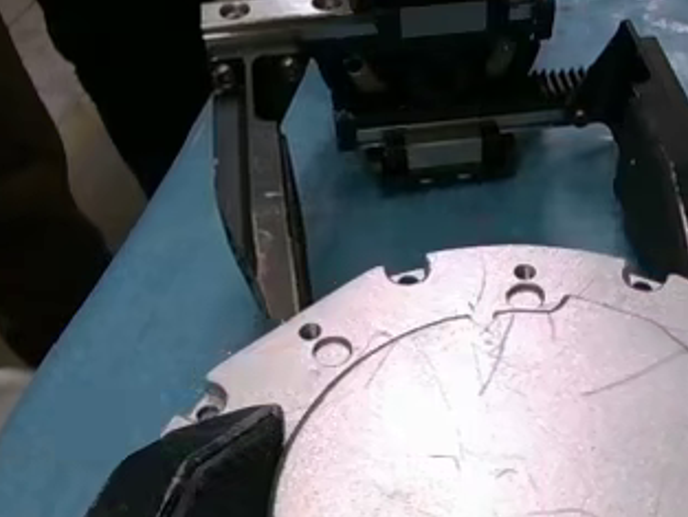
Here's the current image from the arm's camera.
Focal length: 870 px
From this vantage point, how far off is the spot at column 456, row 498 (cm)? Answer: 8.7
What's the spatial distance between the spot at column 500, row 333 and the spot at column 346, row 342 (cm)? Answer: 1.9
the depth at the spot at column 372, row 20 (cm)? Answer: 18.9
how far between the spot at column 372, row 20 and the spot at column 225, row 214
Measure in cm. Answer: 5.2
